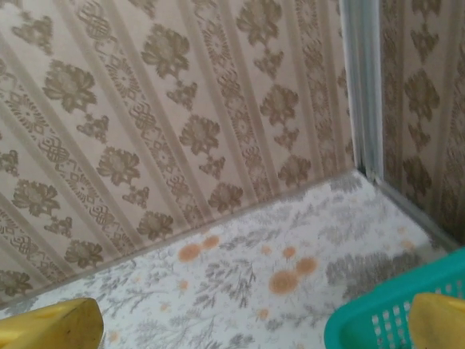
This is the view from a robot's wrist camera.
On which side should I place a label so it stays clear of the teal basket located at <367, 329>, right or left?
left
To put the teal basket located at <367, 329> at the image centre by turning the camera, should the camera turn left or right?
right
